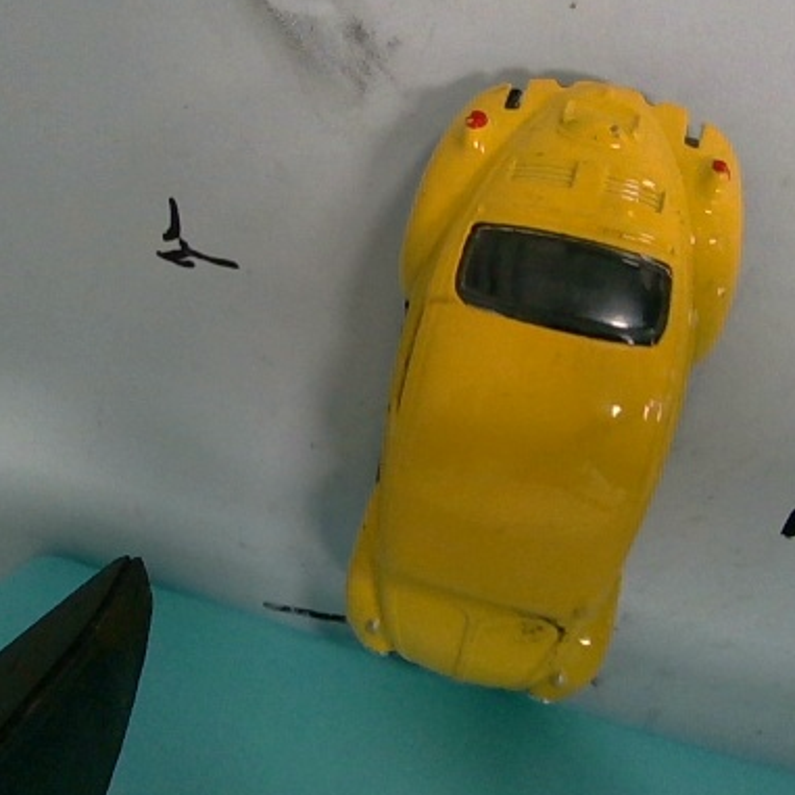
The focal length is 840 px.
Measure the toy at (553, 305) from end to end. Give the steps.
Physical size ~ 9.5 cm
Edge pixels: (430, 669), (627, 91)
Size in the image = sqrt((627 - 430)**2 + (669 - 91)**2) = 611 px
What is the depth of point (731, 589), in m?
0.15
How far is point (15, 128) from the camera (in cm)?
13.9
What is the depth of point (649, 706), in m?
0.16
